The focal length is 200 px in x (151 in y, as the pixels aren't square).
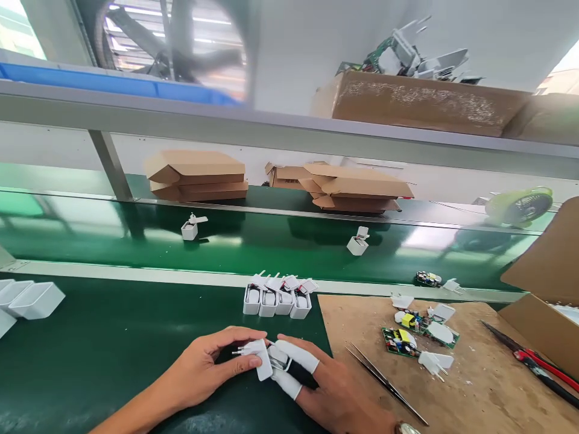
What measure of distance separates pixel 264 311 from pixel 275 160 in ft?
5.969

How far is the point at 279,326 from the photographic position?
42.9cm

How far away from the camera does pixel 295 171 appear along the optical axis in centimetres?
177.8

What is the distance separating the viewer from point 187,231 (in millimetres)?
584

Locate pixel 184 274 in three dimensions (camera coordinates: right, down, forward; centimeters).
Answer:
(-24.3, 17.5, 44.6)

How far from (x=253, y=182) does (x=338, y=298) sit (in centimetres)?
198.4

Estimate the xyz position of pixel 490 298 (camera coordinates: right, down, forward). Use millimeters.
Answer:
(522, 282, 575)

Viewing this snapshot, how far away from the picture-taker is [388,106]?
27.5cm

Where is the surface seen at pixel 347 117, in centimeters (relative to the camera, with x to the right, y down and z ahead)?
(7.9, -18.2, 28.1)

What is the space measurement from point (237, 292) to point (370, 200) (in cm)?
70.9

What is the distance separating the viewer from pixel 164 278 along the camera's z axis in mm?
415

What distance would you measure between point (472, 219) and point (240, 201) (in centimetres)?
125.0

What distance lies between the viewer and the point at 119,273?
405 millimetres

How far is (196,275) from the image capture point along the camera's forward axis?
44.0 centimetres

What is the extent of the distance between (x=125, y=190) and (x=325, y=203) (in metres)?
0.816

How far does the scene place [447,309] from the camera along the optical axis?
0.448m

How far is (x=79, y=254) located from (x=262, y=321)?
1.760ft

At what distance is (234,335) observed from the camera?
27.8cm
